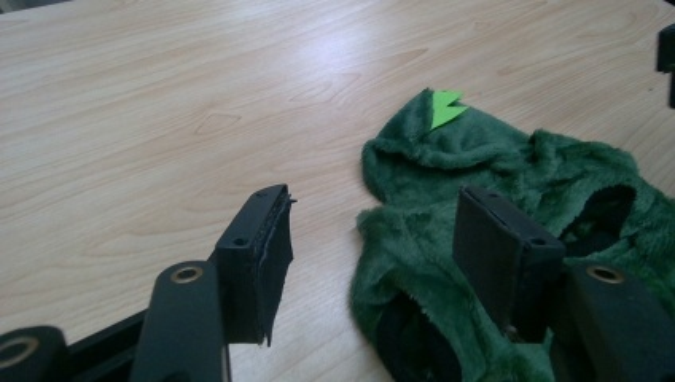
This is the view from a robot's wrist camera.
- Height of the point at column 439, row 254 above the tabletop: 1.7 cm
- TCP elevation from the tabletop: 7.8 cm
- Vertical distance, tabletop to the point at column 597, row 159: 3.4 cm
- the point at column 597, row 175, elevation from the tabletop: 3.9 cm
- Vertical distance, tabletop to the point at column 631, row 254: 2.6 cm
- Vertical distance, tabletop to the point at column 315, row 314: 0.0 cm
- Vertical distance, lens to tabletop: 17.6 cm
